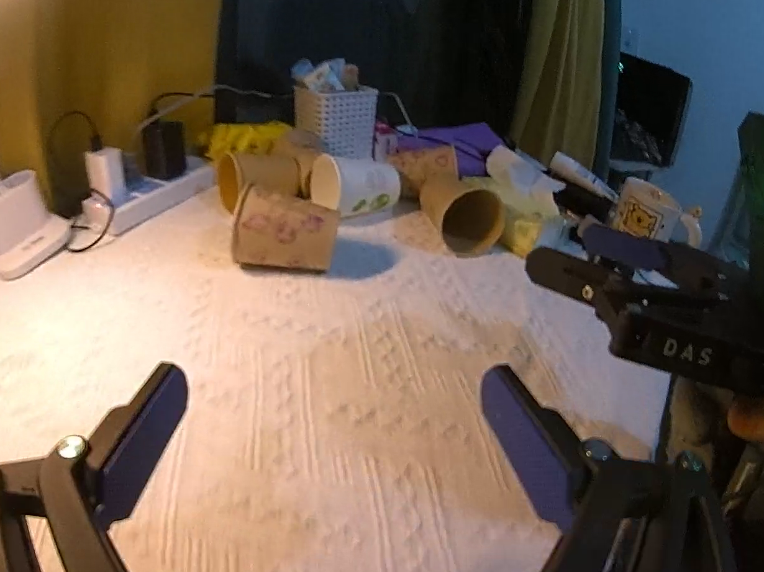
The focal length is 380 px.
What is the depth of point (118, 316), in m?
0.268
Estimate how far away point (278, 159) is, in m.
0.415
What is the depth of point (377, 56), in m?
0.816
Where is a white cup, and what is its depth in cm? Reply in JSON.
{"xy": [356, 187], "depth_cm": 38.1}
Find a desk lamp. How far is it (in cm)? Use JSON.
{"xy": [17, 229], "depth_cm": 30.7}
